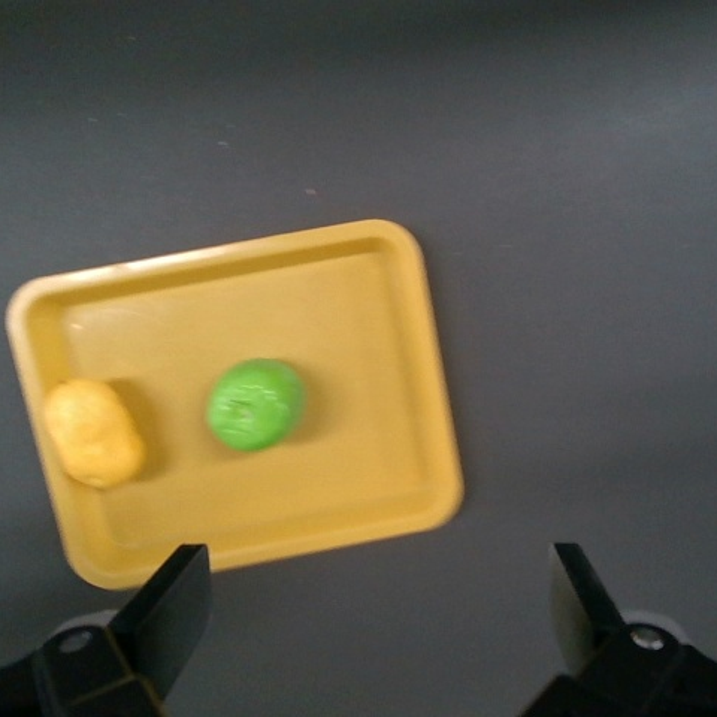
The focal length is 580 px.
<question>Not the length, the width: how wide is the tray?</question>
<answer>33.0 centimeters</answer>
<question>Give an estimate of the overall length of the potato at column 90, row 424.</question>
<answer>8.8 centimeters</answer>
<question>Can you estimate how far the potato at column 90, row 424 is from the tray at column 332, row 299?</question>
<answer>21.4 centimeters</answer>
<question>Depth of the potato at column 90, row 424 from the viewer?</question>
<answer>44.4 centimeters</answer>
